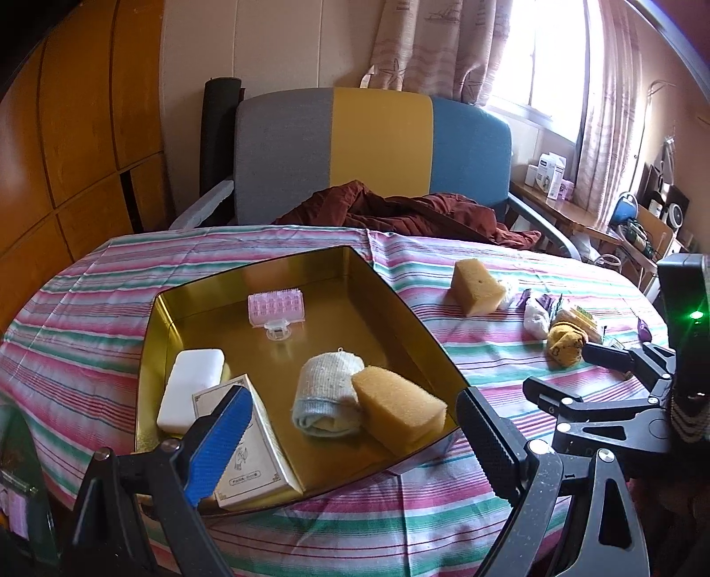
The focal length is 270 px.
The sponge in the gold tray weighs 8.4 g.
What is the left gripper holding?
Nothing that can be seen

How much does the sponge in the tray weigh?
8.4 g

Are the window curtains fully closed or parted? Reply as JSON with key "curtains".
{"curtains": "parted"}

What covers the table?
The table is covered with a striped, multicoloured cloth.

I'd like the distance from the camera to the dark red garment located at 399,213. Measure in cm. Just the number.
63.3

Please identify which of the spot at 305,431 and the white box located at 253,444 is nearest the camera.
white box located at 253,444

The white soap bar located at 191,384 vs the yellow sock ball located at 566,349: is the first one nearer the camera? Return a boolean.
True

How far does the camera sit from the rolled cloth located at 326,395? Measure in cm. Just the number.
19.9

